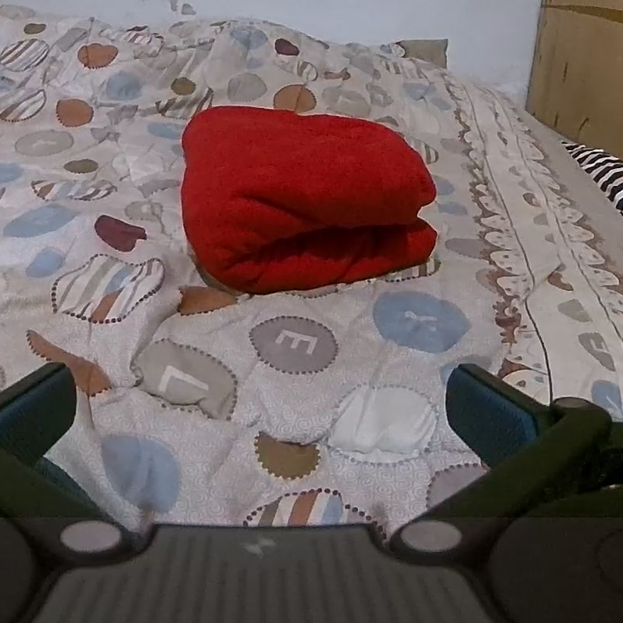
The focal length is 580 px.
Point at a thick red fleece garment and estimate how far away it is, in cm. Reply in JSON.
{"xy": [306, 198], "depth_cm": 39.8}
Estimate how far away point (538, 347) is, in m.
0.344
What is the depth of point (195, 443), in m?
0.301
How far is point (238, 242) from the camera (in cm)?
40.2
